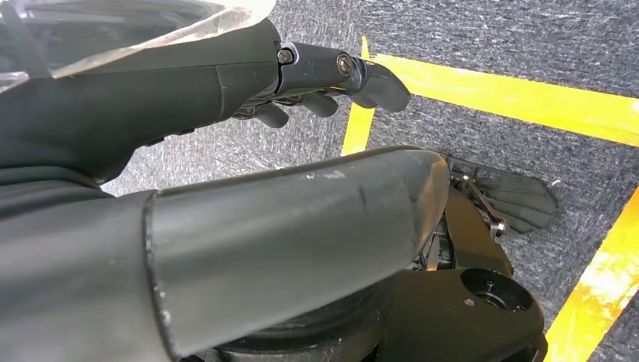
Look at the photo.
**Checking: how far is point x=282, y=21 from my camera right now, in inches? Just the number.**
31.3

